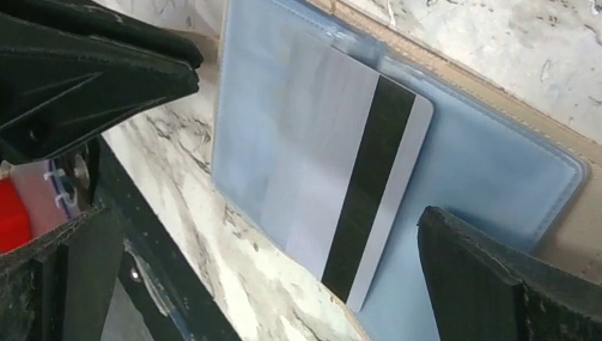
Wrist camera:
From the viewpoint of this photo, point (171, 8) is 250mm away.
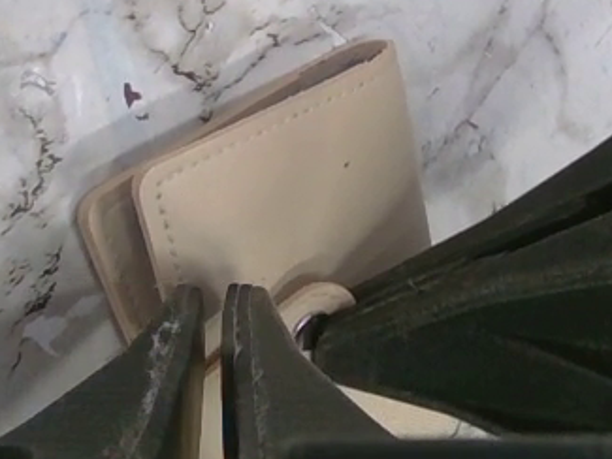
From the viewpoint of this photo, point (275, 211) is 160mm away.
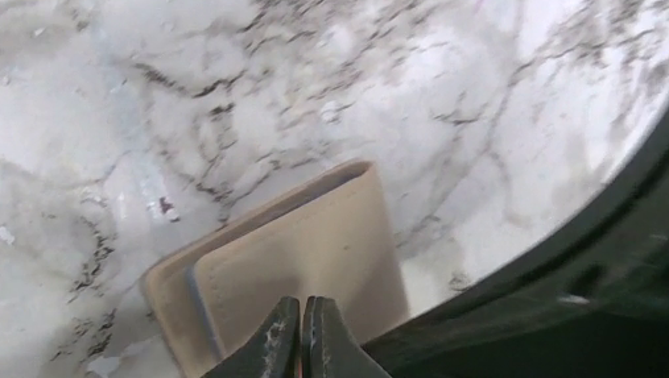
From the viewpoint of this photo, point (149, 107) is 149mm away.
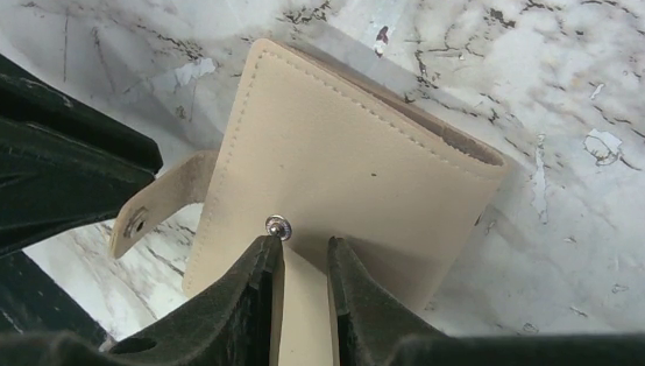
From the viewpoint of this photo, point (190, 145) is 188mm away.
